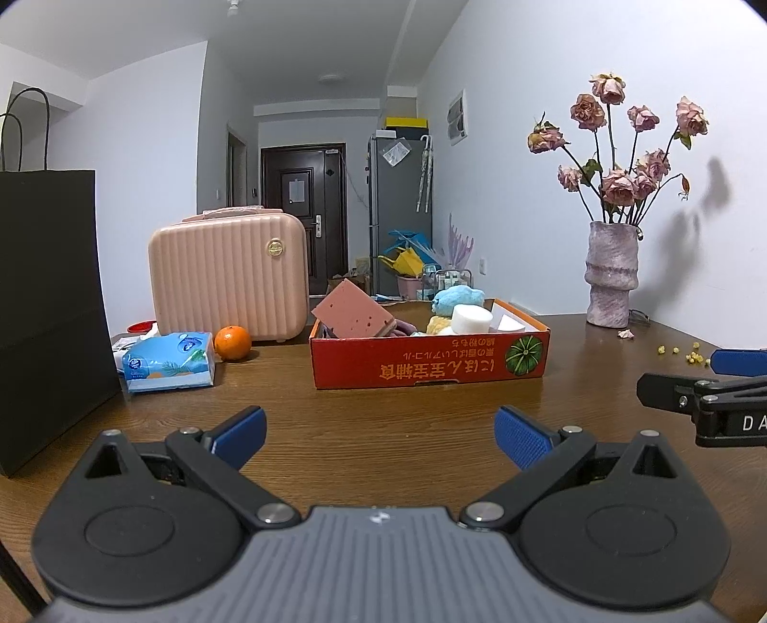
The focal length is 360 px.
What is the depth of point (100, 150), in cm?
216.6
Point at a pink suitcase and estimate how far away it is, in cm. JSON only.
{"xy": [228, 282], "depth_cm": 60.2}
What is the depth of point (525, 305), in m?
1.584
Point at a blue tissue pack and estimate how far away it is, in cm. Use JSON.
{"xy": [168, 362], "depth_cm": 43.4}
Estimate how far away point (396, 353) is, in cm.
45.4
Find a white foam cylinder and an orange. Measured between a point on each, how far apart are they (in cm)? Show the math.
White foam cylinder: at (472, 318), depth ≈ 51.2 cm
Orange: at (233, 342), depth ≈ 55.5 cm
Offset across the image ≈ 37.9 cm
Depth offset = 55.5 - 51.2 = 4.3 cm
Straight-line distance = √(offset across the image² + depth offset²) = √(37.9² + 4.3²) = 38.1 cm
